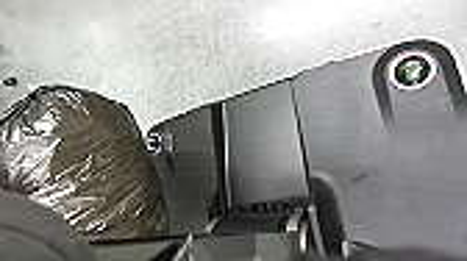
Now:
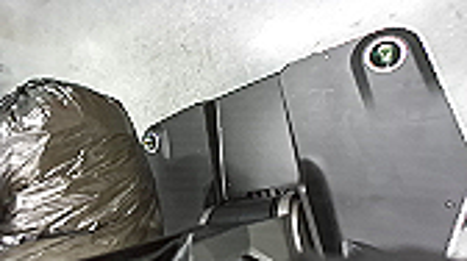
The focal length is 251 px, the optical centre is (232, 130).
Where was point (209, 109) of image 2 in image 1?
[216, 112]
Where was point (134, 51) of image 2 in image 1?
[139, 40]
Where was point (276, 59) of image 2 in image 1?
[287, 57]
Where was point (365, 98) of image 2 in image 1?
[385, 117]
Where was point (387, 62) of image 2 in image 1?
[414, 80]
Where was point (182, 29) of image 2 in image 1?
[189, 19]
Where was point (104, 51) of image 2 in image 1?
[107, 38]
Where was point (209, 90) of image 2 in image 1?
[216, 86]
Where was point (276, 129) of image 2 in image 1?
[286, 138]
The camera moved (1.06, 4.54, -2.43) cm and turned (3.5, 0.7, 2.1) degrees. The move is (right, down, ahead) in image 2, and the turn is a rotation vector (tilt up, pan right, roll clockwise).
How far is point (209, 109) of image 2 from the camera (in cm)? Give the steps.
Same point in image 1: (216, 112)
Lens distortion: small
With the camera's turn undone = (216, 112) rotated by (-3.5, -0.7, -2.1) degrees = (213, 128)
Disparity in y = 128 − 109 = 19 px
Pixels from centre = 128 − 130 = -2 px
Depth = (focal length × move down − pixels from centre × move ahead) ÷ disparity = (251 × 4.54 − (-2) × (-2.43)) ÷ 19 = (1139.54 − 4.86) ÷ 19 = 1134.68 ÷ 19 = 59.7 cm
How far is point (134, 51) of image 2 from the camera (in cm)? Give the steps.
Same point in image 1: (139, 40)
Lens distortion: small
With the camera's turn undone = (139, 40) rotated by (-3.5, -0.7, -2.1) degrees = (134, 60)
Disparity in y = 60 − 51 = 9 px, too small to triangulate
Depth by eye ≈ 109.6 cm
